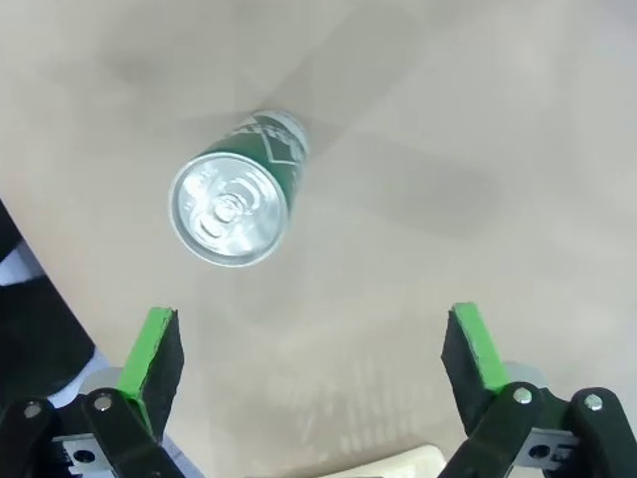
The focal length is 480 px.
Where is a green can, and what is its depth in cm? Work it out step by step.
Location: (233, 195)
Edges: (213, 145), (281, 235)
Span in pixels = sqrt((281 - 213)**2 + (235 - 145)**2) = 113 px
Real span ~ 4.8 cm
Distance from the camera = focal length * real span / span in pixels = 480 * 4.8 / 113 = 20.4 cm
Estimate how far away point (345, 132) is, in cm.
31.5
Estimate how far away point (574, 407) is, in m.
0.08
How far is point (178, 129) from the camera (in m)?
0.33
